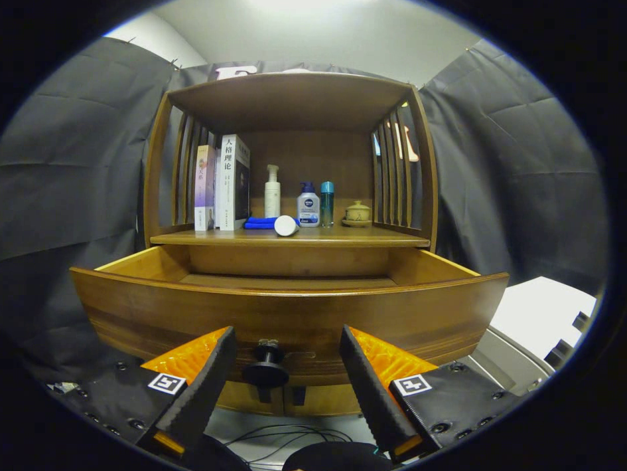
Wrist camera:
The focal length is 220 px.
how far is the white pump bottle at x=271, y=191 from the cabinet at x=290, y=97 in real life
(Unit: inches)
11.7

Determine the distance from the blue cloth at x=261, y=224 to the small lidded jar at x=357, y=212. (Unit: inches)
10.3

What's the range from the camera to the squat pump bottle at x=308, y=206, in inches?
22.2

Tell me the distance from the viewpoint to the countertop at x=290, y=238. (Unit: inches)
14.0

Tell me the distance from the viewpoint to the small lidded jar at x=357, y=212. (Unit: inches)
23.2

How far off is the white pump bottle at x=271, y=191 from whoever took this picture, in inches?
22.3

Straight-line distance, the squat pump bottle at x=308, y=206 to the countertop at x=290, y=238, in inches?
9.0

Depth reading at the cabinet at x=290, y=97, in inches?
17.2

